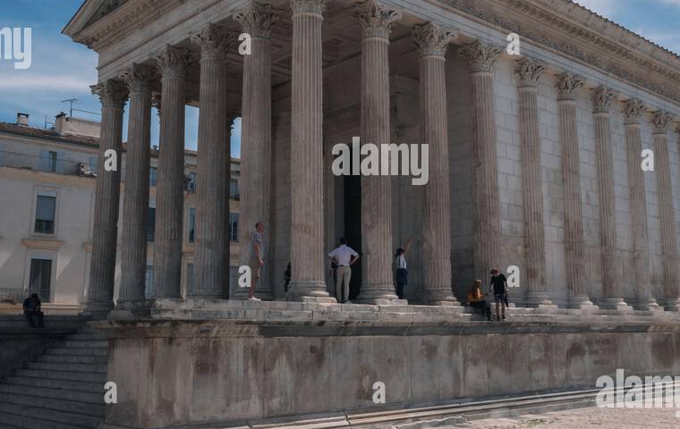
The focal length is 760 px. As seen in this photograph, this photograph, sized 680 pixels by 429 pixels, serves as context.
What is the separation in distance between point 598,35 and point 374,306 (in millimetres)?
12886

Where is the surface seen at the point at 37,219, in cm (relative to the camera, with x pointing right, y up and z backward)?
(-1549, -24, -4008)

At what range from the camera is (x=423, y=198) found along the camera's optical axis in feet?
58.6

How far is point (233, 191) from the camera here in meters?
48.0

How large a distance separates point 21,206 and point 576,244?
29.3 m

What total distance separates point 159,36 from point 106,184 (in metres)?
4.76

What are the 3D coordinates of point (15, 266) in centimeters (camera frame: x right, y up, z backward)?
(-1614, -260, -3908)

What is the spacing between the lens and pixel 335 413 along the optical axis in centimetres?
1377

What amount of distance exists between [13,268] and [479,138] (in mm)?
28470

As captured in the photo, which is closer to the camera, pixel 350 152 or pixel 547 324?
pixel 547 324

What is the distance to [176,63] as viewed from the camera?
20.2 m

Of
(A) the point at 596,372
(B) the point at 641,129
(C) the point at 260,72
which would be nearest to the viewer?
(C) the point at 260,72

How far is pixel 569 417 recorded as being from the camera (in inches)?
663

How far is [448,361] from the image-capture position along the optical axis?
52.6 feet

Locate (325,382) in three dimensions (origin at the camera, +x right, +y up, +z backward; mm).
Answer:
(-255, -3014, -13743)

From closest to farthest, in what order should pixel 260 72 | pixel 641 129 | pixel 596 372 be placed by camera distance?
pixel 260 72
pixel 596 372
pixel 641 129

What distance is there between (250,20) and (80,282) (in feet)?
92.0

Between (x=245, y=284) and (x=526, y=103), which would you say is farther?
(x=526, y=103)

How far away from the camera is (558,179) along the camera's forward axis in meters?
21.5

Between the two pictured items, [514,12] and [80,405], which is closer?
[80,405]

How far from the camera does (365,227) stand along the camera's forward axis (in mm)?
16312

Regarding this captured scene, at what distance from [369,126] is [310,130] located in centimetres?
156

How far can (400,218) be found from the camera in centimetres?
2068
